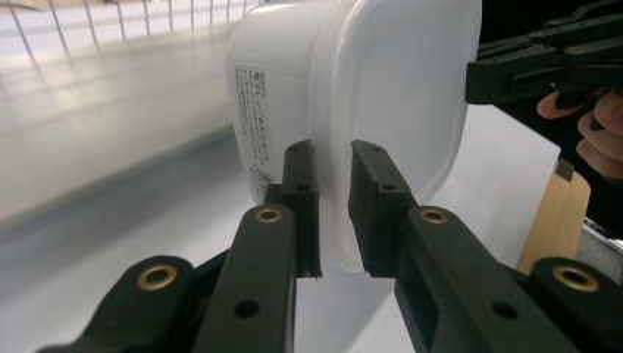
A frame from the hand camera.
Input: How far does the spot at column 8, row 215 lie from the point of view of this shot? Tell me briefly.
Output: Measured from the camera, the spot at column 8, row 215 is 0.178 meters away.
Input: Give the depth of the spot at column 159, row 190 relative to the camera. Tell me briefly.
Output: The distance from the camera to the spot at column 159, row 190 is 0.229 meters.
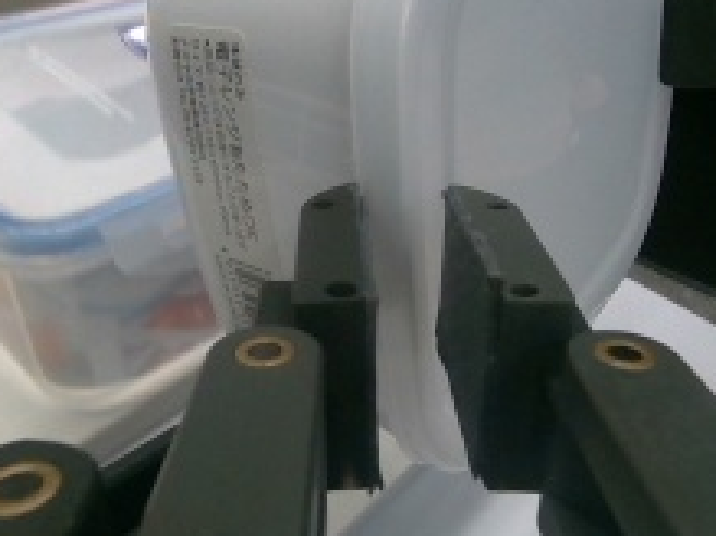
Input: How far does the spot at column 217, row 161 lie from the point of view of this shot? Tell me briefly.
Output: Measured from the camera, the spot at column 217, row 161 is 0.168 meters away.
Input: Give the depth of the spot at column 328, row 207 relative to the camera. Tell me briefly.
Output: The distance from the camera to the spot at column 328, row 207 is 0.108 meters.
